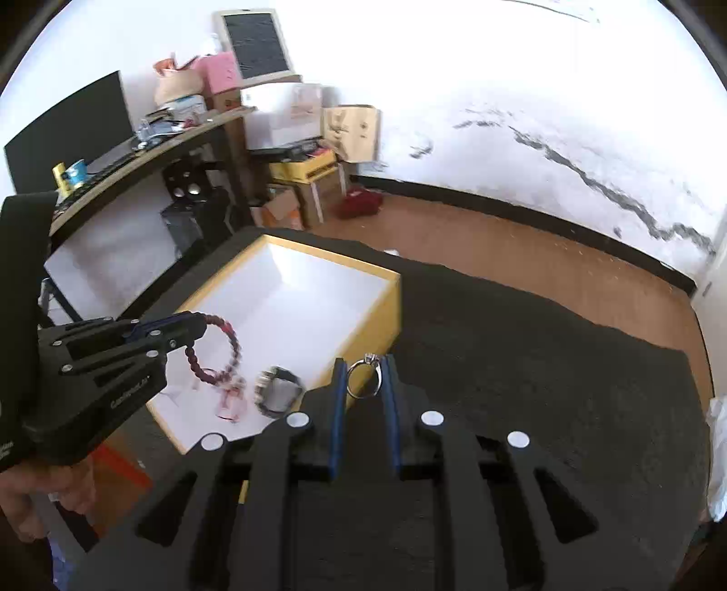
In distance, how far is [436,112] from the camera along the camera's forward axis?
119.2 cm

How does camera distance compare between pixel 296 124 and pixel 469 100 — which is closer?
pixel 469 100

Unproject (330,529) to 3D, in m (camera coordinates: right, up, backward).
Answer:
(-0.038, -0.249, -0.221)

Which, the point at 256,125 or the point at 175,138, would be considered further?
the point at 256,125

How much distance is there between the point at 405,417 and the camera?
0.268ft

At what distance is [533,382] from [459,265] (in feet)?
3.02

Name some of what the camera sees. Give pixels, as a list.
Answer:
- ring [365, 378]
- red bead bracelet [218, 353]

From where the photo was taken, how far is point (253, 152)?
1.16m

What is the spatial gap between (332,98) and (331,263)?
1.55 m

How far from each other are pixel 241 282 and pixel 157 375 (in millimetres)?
333

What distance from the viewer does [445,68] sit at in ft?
3.24

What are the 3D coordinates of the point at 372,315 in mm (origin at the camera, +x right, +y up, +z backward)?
(8, -18, -295)

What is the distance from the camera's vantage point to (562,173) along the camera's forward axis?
41.02 inches

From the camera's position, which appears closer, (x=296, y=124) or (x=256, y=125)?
(x=256, y=125)

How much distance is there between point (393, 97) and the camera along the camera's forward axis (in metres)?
1.23

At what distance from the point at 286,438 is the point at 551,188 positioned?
157.8 centimetres

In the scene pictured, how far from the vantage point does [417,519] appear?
22.3cm

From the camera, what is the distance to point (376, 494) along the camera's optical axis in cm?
24.8
